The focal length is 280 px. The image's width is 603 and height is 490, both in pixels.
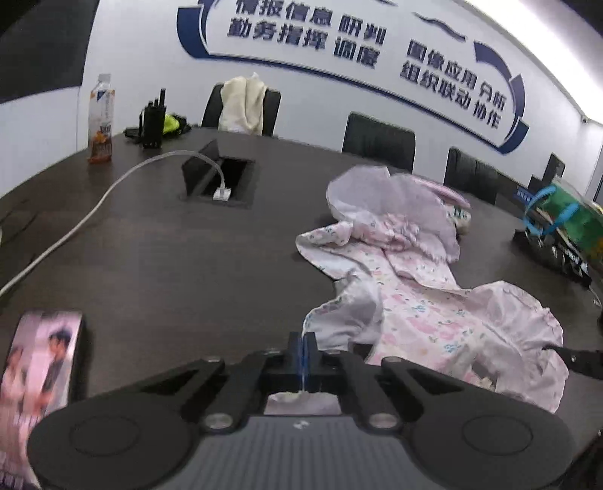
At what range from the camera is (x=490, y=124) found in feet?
6.787

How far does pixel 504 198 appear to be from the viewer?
7.377ft

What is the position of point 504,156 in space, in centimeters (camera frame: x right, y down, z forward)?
(222.9, -130.0, 225.5)

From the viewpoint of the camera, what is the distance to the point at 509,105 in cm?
190.3

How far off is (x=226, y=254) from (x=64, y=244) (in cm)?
21.0

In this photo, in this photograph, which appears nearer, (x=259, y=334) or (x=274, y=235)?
(x=259, y=334)

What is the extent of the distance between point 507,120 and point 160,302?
3.362 metres

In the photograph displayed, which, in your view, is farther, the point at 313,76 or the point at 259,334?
the point at 313,76

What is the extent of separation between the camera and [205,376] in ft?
0.268

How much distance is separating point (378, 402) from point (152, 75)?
104.64 inches

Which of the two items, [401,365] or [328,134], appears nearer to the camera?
[401,365]

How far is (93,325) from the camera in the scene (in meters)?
0.185

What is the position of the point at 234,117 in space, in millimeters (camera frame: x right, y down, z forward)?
(-389, -934, 1437)

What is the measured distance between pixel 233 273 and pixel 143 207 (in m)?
0.199

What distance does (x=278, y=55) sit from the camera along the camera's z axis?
1.774 metres

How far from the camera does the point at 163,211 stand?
36.0cm

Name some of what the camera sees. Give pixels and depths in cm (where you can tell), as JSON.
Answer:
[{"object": "bag", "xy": [562, 230]}, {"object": "photo box", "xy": [38, 373]}, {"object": "bottle", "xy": [101, 121], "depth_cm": 42.3}, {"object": "dark table", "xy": [170, 264], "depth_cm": 27.4}, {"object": "cable box", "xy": [222, 181]}, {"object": "pink floral garment", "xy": [422, 302]}]

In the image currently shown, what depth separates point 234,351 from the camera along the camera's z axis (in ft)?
0.692
